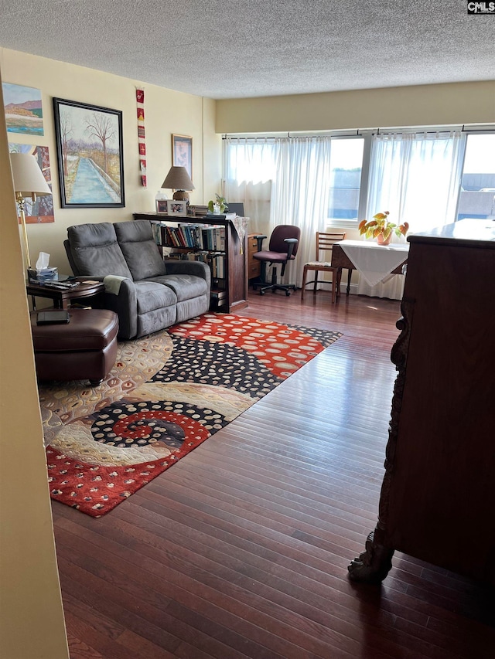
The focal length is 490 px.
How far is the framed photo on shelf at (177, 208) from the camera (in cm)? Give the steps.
Endpoints: (167, 208), (187, 208)
Real size ~ 24.0 cm
Apparent size = 187 - 167 = 20 px
Distance = focal length * real size / apparent size = 490 * 24.0 / 20 = 588.0 cm
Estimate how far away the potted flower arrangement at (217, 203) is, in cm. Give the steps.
Endpoints: (207, 205), (227, 205)
Real size ~ 22.9 cm
Apparent size = 227 - 207 = 20 px
Distance = focal length * real size / apparent size = 490 * 22.9 / 20 = 561.0 cm
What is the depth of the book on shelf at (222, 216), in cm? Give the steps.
Endpoints: (205, 215), (235, 217)
Real size ~ 33.7 cm
Apparent size = sqrt((235 - 205)**2 + (217 - 215)**2) = 30 px
Distance = focal length * real size / apparent size = 490 * 33.7 / 30 = 550.4 cm
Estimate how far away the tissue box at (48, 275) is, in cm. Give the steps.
Endpoints: (36, 276), (58, 273)
Real size ~ 19.0 cm
Apparent size = sqrt((58 - 36)**2 + (276 - 273)**2) = 22 px
Distance = focal length * real size / apparent size = 490 * 19.0 / 22 = 423.2 cm
